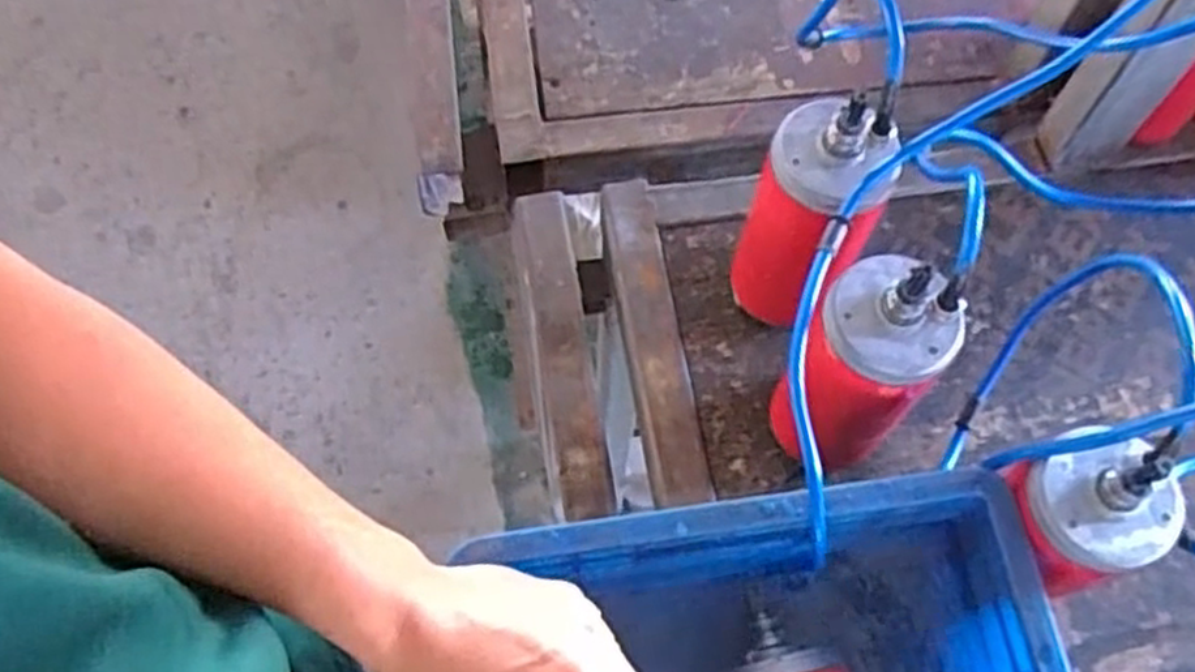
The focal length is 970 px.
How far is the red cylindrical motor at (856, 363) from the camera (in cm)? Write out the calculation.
Edges: (931, 263), (826, 469)
Physical span ≈ 14.0 cm
Apparent span = sqrt((931 - 826)^2 + (469 - 263)^2) = 231 px
Depth = focal length * physical span / apparent span = 970 * 14.0 / 231 = 58.8 cm
